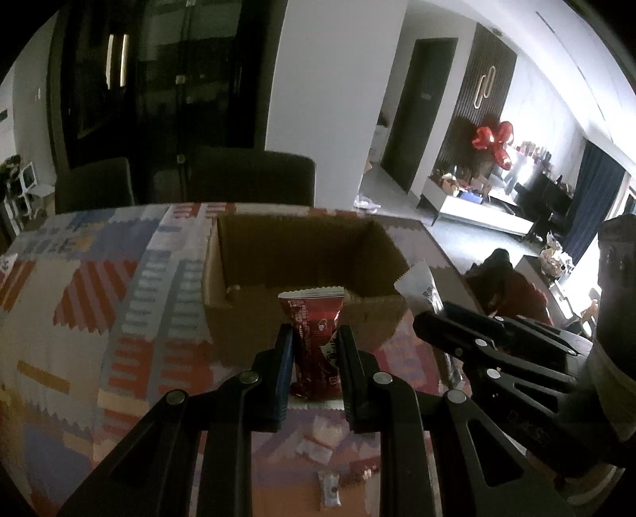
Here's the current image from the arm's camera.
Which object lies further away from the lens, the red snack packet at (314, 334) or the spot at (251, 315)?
spot at (251, 315)
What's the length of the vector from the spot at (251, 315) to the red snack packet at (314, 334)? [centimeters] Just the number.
12
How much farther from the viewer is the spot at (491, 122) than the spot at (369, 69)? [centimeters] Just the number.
80
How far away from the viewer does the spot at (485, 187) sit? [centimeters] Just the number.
205
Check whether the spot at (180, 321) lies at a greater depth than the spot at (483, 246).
no
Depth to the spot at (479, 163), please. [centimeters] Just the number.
203
